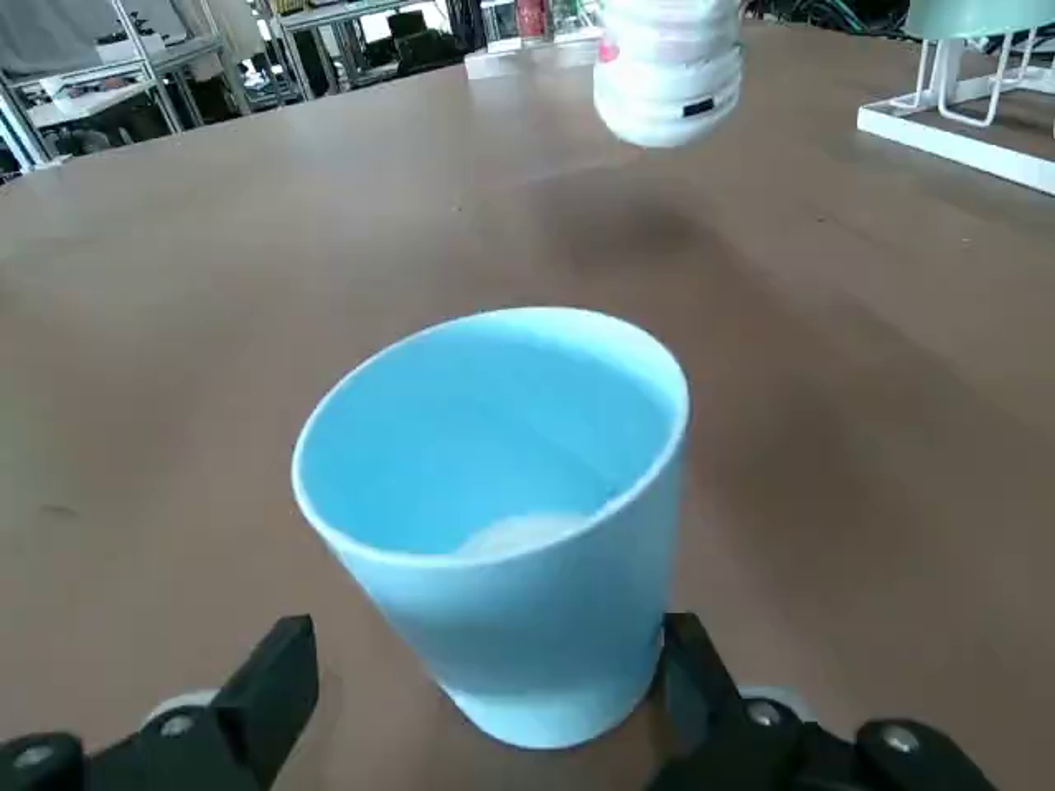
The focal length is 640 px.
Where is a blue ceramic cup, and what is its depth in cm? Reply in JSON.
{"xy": [488, 468], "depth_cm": 16.6}
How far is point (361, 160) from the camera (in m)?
0.66
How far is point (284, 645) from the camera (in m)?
0.12
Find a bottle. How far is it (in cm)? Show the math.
Location: (668, 73)
Endpoints: (594, 73), (740, 73)
Size in the image = 740 - 594 = 146 px
Physical size ≈ 6.0 cm
Distance = focal length * physical size / size in the image = 640 * 6.0 / 146 = 26.3 cm
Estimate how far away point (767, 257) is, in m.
0.33
